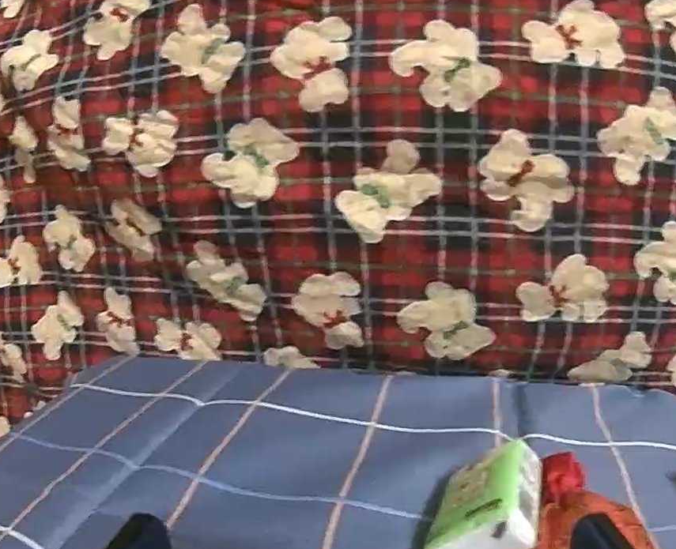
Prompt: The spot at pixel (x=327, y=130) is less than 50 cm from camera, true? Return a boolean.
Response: True

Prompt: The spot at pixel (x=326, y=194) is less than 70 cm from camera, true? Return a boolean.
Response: True

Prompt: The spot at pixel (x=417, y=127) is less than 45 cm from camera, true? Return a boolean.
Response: True

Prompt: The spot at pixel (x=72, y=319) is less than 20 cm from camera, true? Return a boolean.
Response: False

